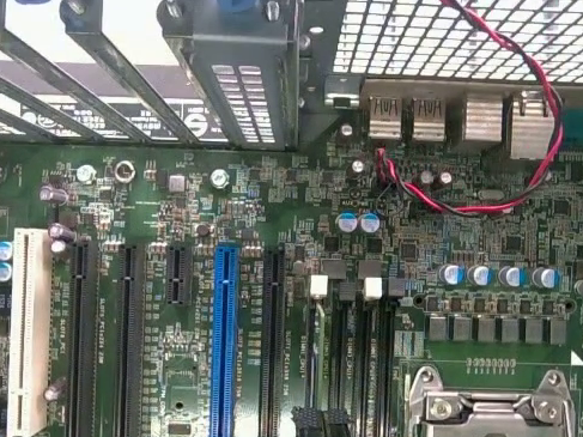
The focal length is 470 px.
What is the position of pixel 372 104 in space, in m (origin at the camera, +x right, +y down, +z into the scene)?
(0.033, -0.046, 0.193)

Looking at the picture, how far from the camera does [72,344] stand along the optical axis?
0.20m

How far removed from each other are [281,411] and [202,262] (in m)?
0.07

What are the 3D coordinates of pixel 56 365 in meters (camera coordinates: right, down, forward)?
(-0.103, 0.065, 0.204)

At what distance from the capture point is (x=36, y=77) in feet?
0.43

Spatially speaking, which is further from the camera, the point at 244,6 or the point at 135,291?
the point at 135,291

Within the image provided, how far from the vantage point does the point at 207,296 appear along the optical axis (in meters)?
0.21

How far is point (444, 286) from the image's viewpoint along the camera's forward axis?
206mm

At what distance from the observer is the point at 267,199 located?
20.9cm

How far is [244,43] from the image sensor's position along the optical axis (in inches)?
4.03

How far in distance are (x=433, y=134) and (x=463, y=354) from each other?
9.7 cm

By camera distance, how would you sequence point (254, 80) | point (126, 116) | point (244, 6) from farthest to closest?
point (126, 116) → point (254, 80) → point (244, 6)

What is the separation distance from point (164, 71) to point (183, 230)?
0.10 metres

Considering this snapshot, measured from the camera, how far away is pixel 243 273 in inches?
8.16

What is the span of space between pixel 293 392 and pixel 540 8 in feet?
0.54

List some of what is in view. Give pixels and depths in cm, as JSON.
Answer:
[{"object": "processor socket", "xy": [491, 426], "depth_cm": 19.3}, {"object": "motherboard", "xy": [155, 206], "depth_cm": 20.9}]

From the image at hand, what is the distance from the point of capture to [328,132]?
0.21 meters

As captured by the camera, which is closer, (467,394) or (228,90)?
(228,90)
